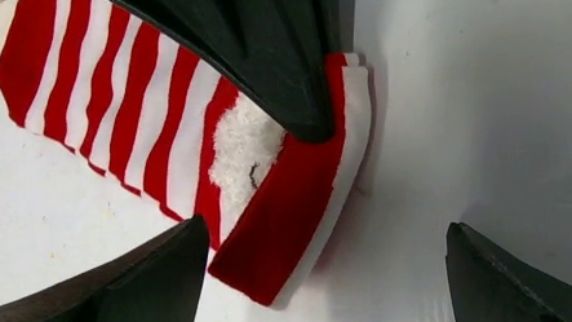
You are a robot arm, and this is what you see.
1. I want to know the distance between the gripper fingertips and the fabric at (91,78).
7.2 inches
